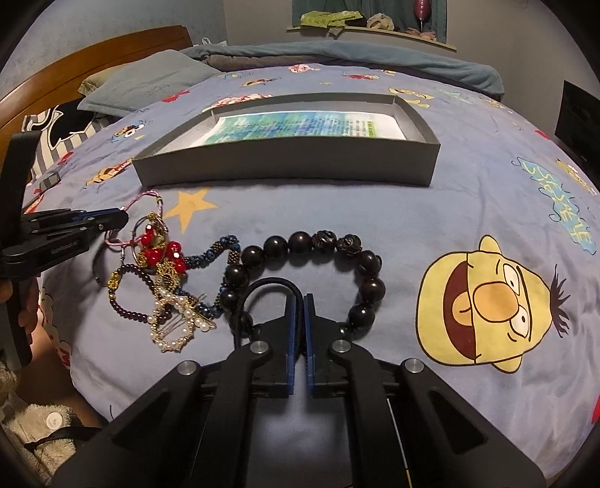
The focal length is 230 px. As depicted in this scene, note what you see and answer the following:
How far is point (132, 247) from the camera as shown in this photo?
168mm

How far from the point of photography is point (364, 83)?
0.50 meters

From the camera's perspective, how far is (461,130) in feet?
0.85

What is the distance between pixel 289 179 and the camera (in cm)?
17.7

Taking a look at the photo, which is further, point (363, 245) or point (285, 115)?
point (285, 115)

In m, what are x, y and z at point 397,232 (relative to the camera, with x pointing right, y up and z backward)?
(0.061, 0.008, -0.132)

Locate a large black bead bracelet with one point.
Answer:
(300, 240)

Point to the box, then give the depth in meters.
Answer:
[285, 169], 0.170 meters

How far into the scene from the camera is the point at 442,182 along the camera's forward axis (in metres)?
0.15

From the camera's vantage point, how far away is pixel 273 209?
16.1cm

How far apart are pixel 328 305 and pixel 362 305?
0.77 inches

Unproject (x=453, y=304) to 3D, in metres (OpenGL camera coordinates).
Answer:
(0.089, -0.033, -0.107)

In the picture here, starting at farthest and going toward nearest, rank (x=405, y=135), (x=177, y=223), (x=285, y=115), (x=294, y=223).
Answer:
(x=285, y=115) > (x=405, y=135) > (x=177, y=223) > (x=294, y=223)

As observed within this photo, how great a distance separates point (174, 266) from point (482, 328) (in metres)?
0.20

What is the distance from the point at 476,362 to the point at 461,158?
0.21m

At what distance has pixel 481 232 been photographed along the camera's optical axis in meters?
0.12

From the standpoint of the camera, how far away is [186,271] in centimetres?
15.3

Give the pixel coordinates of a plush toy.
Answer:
(26, 424)

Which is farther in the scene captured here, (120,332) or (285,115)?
(285,115)

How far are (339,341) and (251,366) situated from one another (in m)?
0.03
